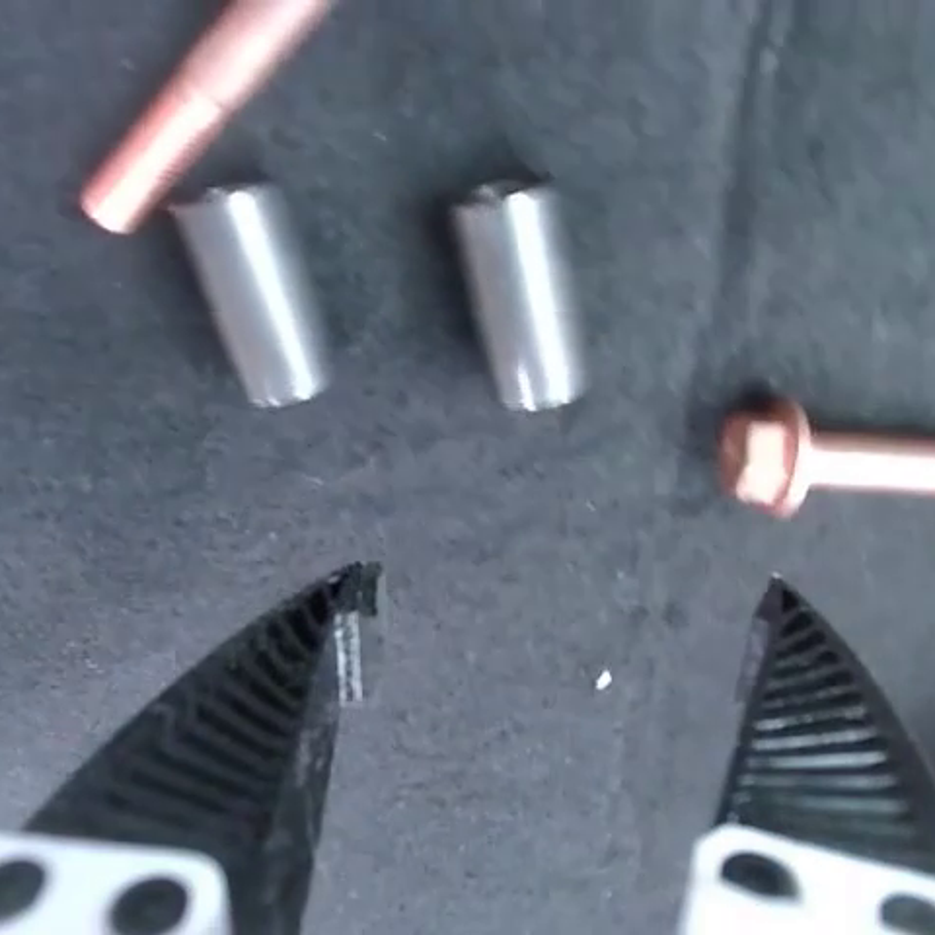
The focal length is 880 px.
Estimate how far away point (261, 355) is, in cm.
15.9
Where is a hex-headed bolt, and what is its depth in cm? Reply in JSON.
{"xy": [883, 464], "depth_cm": 18.1}
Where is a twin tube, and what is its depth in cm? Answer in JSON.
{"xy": [517, 295], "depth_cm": 15.6}
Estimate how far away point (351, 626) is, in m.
0.12
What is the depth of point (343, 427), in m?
0.18
